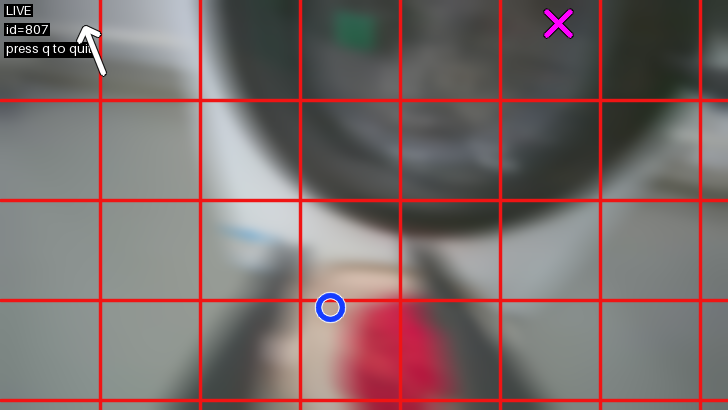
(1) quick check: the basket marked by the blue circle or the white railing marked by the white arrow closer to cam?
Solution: the basket
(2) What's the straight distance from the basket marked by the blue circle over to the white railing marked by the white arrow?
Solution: It's about 1466 millimeters.
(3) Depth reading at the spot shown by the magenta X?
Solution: Close to 251 millimeters.
